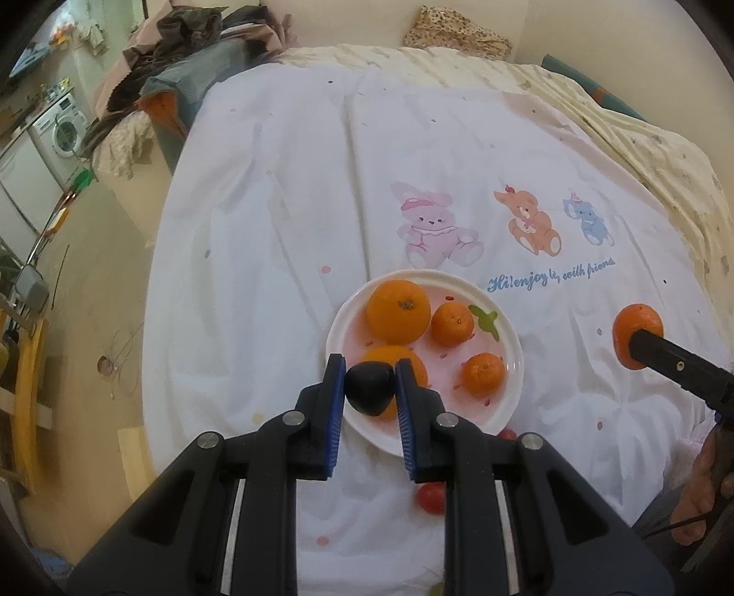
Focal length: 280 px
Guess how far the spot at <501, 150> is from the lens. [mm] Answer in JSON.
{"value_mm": 471}
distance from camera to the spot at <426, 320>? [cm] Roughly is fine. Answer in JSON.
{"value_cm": 26}
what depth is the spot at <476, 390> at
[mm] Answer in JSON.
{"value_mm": 245}
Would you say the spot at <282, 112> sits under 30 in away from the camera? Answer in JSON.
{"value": true}
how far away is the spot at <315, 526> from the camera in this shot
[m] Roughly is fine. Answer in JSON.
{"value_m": 0.18}
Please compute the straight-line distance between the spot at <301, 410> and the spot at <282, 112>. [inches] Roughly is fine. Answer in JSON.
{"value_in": 22}
